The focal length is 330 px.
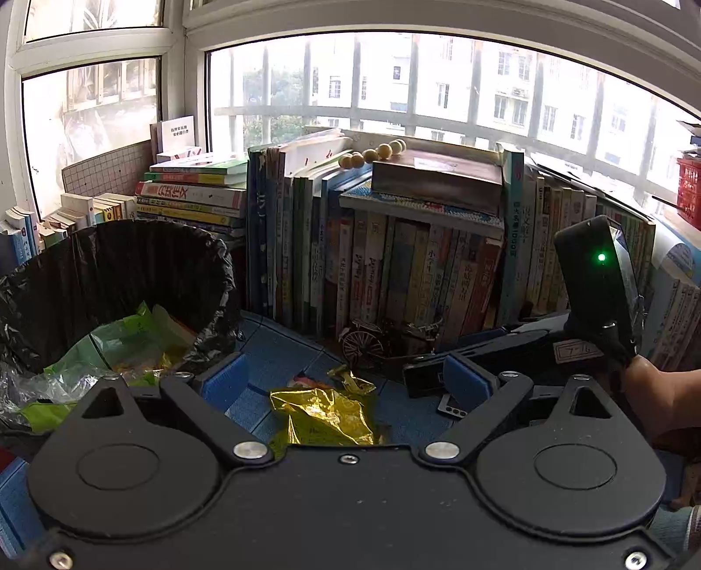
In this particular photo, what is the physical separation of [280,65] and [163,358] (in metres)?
0.657

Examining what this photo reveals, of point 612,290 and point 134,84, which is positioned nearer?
point 612,290

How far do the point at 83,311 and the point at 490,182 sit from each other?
0.489 meters

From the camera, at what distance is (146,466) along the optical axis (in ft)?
0.155

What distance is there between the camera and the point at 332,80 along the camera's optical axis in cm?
60.0

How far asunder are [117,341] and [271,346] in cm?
24.2

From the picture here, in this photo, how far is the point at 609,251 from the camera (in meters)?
0.114

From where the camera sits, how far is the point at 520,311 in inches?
15.54

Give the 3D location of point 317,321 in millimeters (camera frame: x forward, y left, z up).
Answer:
(515, 50, -71)

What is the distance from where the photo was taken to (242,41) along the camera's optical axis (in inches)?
21.29

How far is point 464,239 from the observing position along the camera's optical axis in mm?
374

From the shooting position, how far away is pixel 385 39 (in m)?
0.514

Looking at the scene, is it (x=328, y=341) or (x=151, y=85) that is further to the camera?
(x=151, y=85)

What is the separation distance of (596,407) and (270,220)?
419mm

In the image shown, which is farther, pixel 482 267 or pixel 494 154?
pixel 494 154

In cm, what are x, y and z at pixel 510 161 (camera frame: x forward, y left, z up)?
(32.4, -18.3, 13.1)

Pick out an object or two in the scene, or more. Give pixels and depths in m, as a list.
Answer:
- bin (132, 263): 0.309 m

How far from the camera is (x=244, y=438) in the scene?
6.3cm
